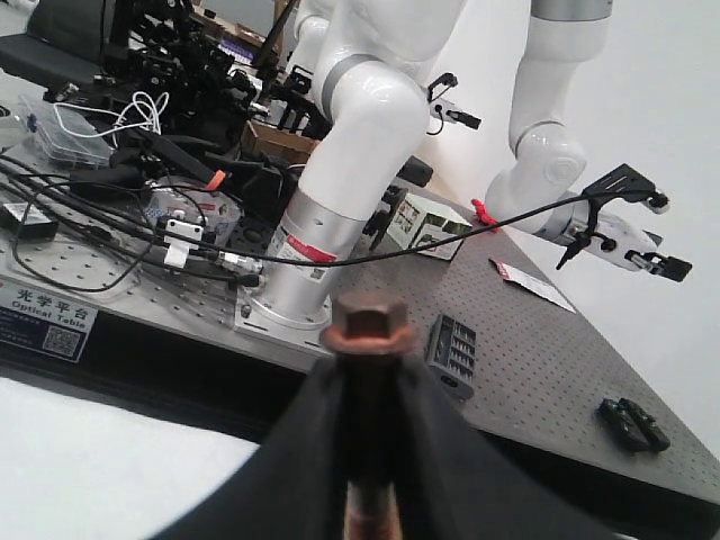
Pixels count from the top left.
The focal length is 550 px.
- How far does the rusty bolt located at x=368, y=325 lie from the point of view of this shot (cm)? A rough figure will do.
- 11 cm
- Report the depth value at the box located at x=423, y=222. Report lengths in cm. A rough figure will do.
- 112 cm
